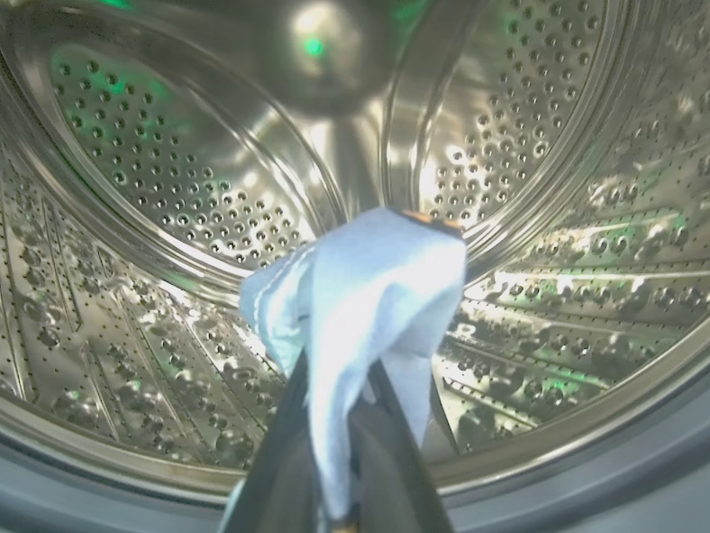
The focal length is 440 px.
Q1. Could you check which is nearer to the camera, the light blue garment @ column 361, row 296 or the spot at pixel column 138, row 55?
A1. light blue garment @ column 361, row 296

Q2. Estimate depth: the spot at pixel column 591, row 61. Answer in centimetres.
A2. 31.0

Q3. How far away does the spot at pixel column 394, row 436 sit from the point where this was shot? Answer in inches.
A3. 2.8

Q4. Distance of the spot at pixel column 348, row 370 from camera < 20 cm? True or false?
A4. true

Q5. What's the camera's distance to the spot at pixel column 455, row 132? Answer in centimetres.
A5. 36.2

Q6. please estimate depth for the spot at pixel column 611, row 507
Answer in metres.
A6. 0.138

